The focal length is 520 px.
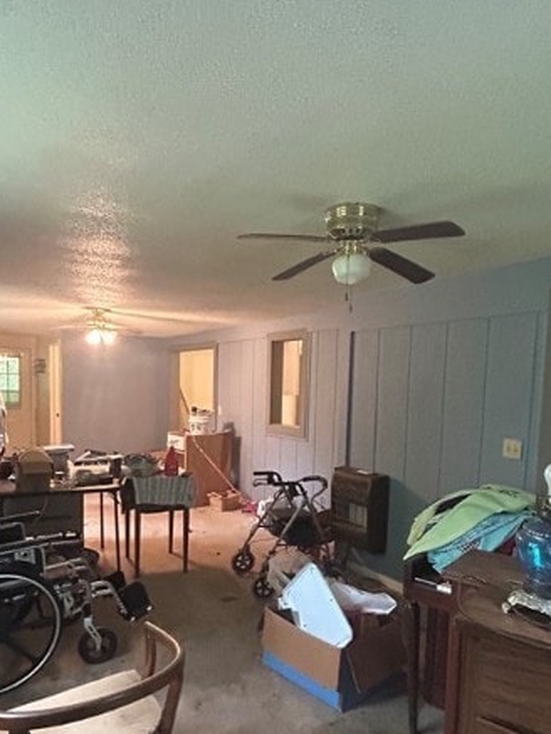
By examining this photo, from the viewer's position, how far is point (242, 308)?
514 cm

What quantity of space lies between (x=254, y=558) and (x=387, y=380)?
1.97 metres

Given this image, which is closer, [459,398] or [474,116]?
[474,116]

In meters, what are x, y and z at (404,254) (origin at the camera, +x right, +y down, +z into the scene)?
(0.74, -0.61, 3.11)

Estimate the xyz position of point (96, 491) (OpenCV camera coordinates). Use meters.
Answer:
(-1.22, 0.88, 3.43)

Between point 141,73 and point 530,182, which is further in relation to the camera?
point 530,182

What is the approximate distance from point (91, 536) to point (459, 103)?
4.80m

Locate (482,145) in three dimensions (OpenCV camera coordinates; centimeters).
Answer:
(65, -67, 173)

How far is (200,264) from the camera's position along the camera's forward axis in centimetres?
338

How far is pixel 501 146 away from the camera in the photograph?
174 centimetres

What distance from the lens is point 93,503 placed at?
6342 mm

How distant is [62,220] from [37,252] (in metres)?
0.72

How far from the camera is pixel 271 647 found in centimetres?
263

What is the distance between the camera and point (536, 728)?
3.38 ft

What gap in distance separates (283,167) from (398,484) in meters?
2.80

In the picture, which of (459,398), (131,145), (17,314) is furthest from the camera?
(17,314)

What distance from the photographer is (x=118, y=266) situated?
11.4ft

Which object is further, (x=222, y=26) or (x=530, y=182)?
(x=530, y=182)

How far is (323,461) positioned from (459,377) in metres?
1.75

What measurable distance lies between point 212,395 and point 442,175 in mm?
5569

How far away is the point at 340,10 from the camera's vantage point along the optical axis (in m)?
1.14

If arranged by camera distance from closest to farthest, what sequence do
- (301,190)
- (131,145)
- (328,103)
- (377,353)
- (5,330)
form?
(328,103) → (131,145) → (301,190) → (377,353) → (5,330)

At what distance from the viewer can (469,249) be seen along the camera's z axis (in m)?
3.01
